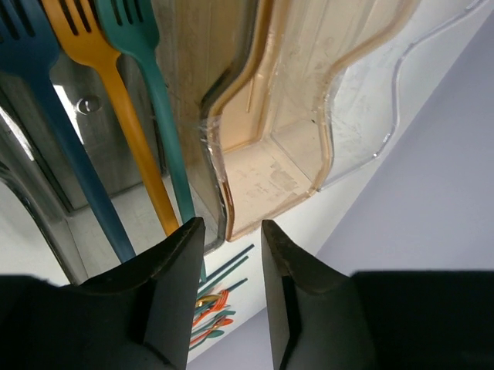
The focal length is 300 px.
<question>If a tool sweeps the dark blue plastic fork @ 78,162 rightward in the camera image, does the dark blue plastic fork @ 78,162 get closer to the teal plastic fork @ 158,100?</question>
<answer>yes</answer>
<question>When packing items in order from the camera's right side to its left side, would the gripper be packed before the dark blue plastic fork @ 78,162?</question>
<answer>yes</answer>
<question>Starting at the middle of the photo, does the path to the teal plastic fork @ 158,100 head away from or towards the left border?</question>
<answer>towards</answer>
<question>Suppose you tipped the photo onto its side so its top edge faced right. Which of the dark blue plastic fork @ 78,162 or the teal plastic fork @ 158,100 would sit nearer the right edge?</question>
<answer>the teal plastic fork</answer>
